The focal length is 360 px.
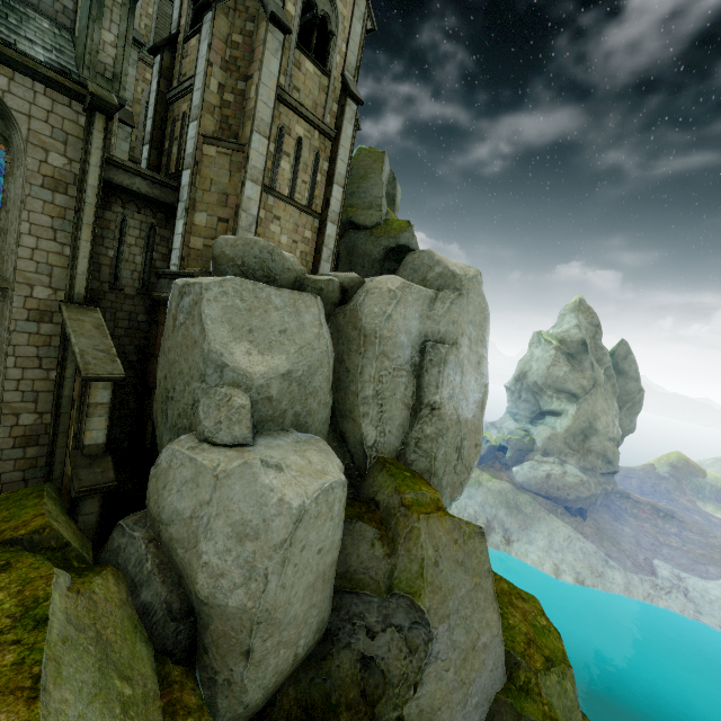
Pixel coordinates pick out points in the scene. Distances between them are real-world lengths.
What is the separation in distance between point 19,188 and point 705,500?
85164 mm

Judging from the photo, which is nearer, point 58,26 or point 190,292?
point 190,292

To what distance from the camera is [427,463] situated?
13539 mm

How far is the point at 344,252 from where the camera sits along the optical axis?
18.9 metres

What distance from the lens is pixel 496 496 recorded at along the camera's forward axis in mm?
45750

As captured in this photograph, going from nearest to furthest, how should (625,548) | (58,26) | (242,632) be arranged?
1. (242,632)
2. (58,26)
3. (625,548)

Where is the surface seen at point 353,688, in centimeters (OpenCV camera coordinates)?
(-20, 877, 963)

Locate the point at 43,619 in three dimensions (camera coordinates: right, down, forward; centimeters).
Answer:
(-467, 380, 530)

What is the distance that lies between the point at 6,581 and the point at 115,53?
14.2 meters

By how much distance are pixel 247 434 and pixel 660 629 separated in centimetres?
4615

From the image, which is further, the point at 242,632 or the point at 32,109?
the point at 32,109

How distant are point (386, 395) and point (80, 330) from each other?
9.60 metres

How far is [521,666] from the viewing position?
445 inches

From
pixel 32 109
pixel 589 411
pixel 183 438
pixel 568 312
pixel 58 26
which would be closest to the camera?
pixel 183 438

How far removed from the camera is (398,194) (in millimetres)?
21453

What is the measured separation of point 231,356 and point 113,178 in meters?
7.84

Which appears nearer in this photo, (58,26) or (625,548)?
(58,26)

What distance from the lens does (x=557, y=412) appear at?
52469mm

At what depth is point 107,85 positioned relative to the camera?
11.1 meters

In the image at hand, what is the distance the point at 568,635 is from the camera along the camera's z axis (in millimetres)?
32219

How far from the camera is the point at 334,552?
9.40 metres

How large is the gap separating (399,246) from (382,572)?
1471cm

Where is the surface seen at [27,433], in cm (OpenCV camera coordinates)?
(-1039, 227, 1125)
